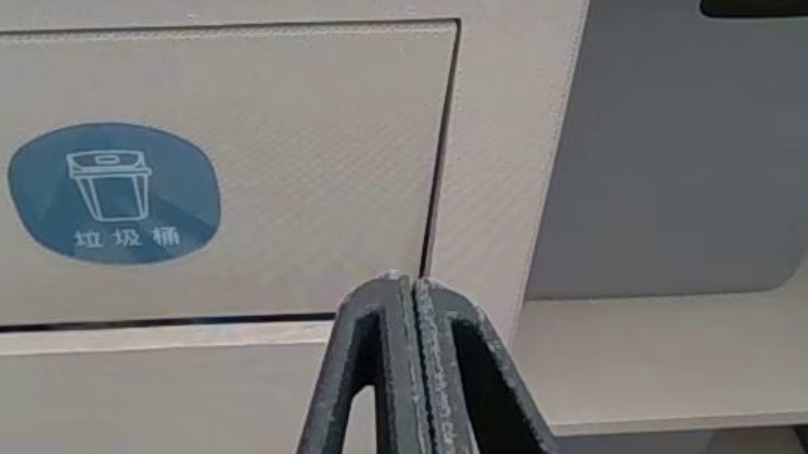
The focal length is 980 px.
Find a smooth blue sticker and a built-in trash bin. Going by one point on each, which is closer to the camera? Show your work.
Smooth blue sticker: pixel (109, 180), depth ≈ 46.4 cm
Built-in trash bin: pixel (771, 2), depth ≈ 54.5 cm
Compare the depths: 46.4 < 54.5
Closer: smooth blue sticker
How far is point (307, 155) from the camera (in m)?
0.460
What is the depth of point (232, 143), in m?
0.452
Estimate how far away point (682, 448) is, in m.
0.881
